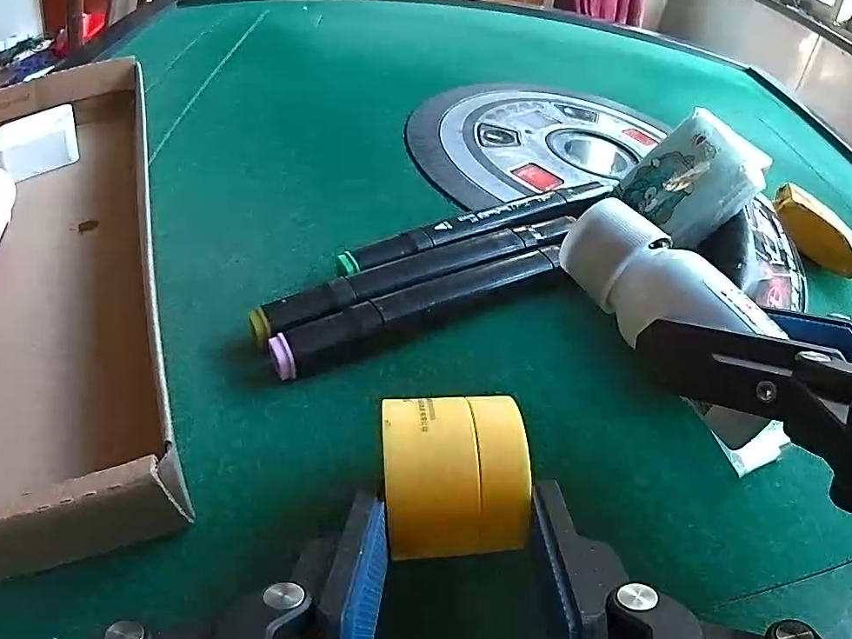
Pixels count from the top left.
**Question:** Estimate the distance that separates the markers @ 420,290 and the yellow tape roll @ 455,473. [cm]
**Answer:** 8.8 cm.

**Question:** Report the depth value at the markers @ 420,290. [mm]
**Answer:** 184 mm.

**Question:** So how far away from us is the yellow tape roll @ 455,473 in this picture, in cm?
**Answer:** 11.2 cm.

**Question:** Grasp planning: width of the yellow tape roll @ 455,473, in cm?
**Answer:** 3.1 cm.

